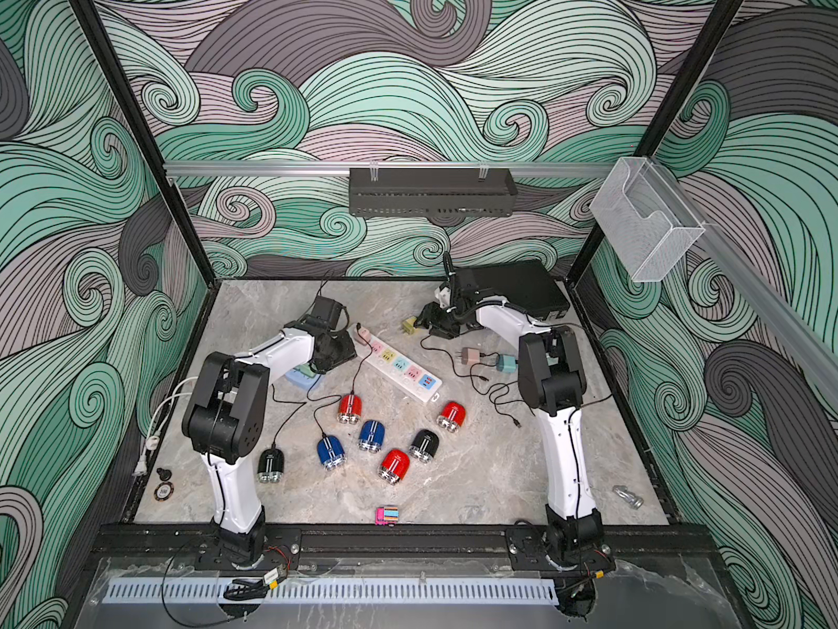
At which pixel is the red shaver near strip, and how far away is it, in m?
(350, 406), 0.919 m
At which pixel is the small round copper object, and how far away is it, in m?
(164, 491), 0.821 m
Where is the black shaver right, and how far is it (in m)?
(424, 443), 0.860 m
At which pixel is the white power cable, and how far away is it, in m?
(151, 443), 0.918 m
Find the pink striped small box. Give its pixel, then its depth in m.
(384, 515), 0.765 m
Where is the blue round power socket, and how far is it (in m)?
(298, 379), 0.972 m
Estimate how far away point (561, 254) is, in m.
1.219
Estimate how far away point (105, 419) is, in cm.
80.2
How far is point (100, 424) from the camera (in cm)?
78.5
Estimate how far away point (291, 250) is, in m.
1.221
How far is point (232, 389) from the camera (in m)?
0.561
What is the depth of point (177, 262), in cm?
108.8
